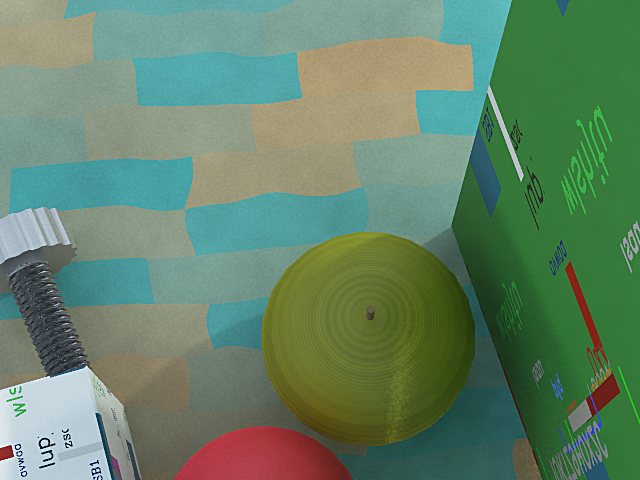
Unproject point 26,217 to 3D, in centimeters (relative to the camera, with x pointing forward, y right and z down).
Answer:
(48.7, -10.1, -0.8)

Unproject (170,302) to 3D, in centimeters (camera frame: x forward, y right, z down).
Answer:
(51.5, -5.4, 2.3)

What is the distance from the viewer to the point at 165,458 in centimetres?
50.0

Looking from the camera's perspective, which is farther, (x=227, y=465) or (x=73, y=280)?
(x=73, y=280)

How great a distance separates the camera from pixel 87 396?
42.7cm

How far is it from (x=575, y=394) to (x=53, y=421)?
0.507ft

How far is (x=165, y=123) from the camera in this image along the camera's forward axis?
53.4cm

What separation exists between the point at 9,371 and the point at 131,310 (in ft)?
0.159

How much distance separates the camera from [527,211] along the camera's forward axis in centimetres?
39.0

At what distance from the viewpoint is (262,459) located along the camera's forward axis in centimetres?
43.9

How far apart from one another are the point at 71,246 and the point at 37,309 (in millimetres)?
26

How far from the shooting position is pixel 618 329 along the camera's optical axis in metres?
0.334

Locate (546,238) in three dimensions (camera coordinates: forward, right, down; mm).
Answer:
(377, 60, 0)

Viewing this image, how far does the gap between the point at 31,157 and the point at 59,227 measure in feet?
0.155

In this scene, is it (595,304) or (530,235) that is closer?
(595,304)

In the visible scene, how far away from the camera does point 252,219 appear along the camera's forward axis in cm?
52.3

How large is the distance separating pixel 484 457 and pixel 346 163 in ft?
0.392

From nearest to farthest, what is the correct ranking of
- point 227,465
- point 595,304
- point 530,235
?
point 595,304, point 530,235, point 227,465

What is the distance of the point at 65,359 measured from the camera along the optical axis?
484 millimetres

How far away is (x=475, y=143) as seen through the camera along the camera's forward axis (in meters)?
0.431

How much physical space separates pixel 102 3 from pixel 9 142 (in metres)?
0.066

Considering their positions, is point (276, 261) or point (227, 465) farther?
point (276, 261)

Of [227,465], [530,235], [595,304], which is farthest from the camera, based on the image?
[227,465]
